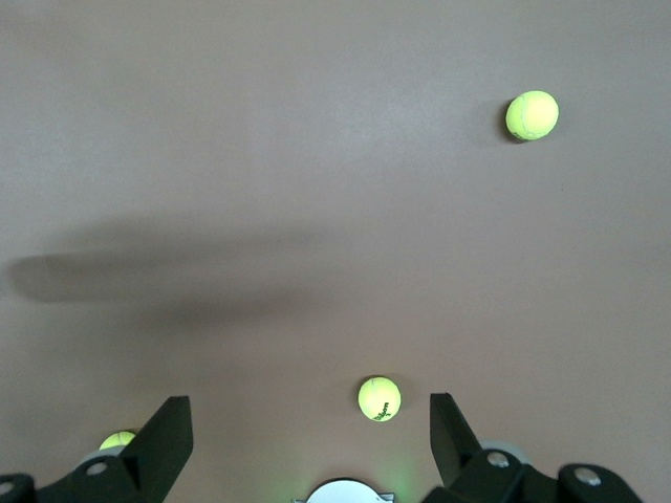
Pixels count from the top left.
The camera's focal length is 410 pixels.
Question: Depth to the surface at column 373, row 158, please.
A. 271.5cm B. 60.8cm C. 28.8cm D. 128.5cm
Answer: B

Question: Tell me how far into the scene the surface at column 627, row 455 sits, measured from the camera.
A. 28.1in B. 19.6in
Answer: A

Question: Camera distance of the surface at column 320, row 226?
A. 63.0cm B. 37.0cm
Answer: A

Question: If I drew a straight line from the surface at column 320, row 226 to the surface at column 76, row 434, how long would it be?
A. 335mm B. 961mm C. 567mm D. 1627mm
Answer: C

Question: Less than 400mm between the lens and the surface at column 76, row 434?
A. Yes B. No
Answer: B

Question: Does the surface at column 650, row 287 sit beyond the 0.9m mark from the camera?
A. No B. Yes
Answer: A

